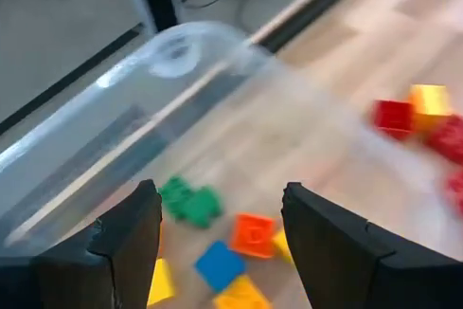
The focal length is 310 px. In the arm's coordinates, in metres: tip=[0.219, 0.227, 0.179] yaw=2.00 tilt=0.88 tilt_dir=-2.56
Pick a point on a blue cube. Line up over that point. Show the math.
Blue cube: at (221, 264)
Spot straight below the gripper: (243, 260)
Offset right in the picture ≈ -0.018 m
Offset up in the picture ≈ -0.003 m
Picture right, in the arm's axes = (cos(yaw), sin(yaw)) = (cos(2.00), sin(2.00)) = (-0.416, 0.909)
Picture up, in the arm's axes = (-sin(yaw), cos(yaw)) = (-0.909, -0.416)
Move = offset right × picture right + offset up × picture up = -0.018 × (-0.416, 0.909) + (-0.003) × (-0.909, -0.416) = (0.010, -0.015) m
Goal = tip + move = (0.219, 0.227) + (0.010, -0.015) = (0.229, 0.212) m
Length of the move = √(0.010² + (-0.015)²) = 0.018 m
Lined up to begin with (within 0.02 m)? 0.018 < 0.02, so yes
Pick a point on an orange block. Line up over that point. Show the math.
Orange block: at (254, 227)
Spot straight below the gripper: (243, 260)
Offset right in the picture ≈ 0.011 m
Offset up in the picture ≈ 0.027 m
Picture right, in the arm's axes = (cos(yaw), sin(yaw)) = (cos(2.00), sin(2.00)) = (-0.416, 0.909)
Picture up, in the arm's axes = (-sin(yaw), cos(yaw)) = (-0.909, -0.416)
Move = offset right × picture right + offset up × picture up = 0.011 × (-0.416, 0.909) + 0.027 × (-0.909, -0.416) = (-0.029, -0.001) m
Goal = tip + move = (0.219, 0.227) + (-0.029, -0.001) = (0.190, 0.226) m
Length of the move = √((-0.029)² + (-0.001)²) = 0.029 m
Lined up to begin with (within 0.02 m)? 0.029 ≥ 0.02, so no
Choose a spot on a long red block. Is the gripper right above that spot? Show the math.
Long red block: at (393, 113)
Spot straight below the gripper: (243, 260)
Offset right in the picture ≈ 0.148 m
Offset up in the picture ≈ 0.125 m
Picture right, in the arm's axes = (cos(yaw), sin(yaw)) = (cos(2.00), sin(2.00)) = (-0.416, 0.909)
Picture up, in the arm's axes = (-sin(yaw), cos(yaw)) = (-0.909, -0.416)
Move = offset right × picture right + offset up × picture up = 0.148 × (-0.416, 0.909) + 0.125 × (-0.909, -0.416) = (-0.175, 0.083) m
Goal = tip + move = (0.219, 0.227) + (-0.175, 0.083) = (0.044, 0.310) m
Length of the move = √((-0.175)² + 0.083²) = 0.194 m
Lined up (within 0.02 m)? 0.194 ≥ 0.02, so no
